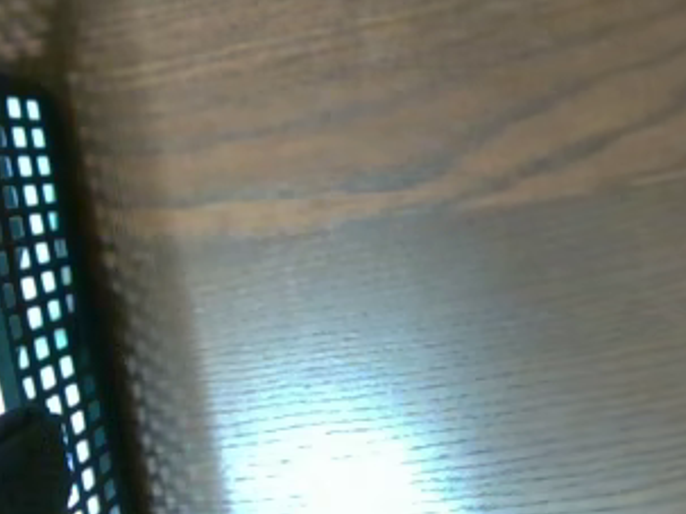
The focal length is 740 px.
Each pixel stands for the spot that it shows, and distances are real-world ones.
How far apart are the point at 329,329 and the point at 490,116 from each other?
119 millimetres

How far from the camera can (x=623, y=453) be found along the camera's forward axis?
1.046 ft

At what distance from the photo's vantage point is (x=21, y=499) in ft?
0.305

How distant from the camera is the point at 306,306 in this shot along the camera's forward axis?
33.7 cm

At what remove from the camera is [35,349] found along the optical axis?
0.969 ft

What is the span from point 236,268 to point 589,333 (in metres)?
0.160

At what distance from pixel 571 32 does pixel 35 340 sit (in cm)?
24.9

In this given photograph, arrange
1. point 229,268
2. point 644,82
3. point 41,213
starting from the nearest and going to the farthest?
point 644,82, point 41,213, point 229,268

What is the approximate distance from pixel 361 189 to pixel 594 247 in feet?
0.341

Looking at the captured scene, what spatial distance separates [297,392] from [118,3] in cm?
19.5

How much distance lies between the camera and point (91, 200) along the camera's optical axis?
35.0 centimetres

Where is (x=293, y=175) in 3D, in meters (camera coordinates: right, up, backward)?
(-0.022, 0.037, -0.330)

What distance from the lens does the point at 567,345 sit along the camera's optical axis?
0.317 meters

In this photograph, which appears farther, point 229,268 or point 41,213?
point 229,268

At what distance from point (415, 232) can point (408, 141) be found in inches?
1.57

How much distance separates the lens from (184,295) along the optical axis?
348 mm

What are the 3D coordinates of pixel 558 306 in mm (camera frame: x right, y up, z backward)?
(94, -21, -315)

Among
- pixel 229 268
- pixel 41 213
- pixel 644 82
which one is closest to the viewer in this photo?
pixel 644 82

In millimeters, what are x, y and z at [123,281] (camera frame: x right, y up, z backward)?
(-102, -11, -353)

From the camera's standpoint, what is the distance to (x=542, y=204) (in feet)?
1.017

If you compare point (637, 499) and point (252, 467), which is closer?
point (637, 499)

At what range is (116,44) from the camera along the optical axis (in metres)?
0.337
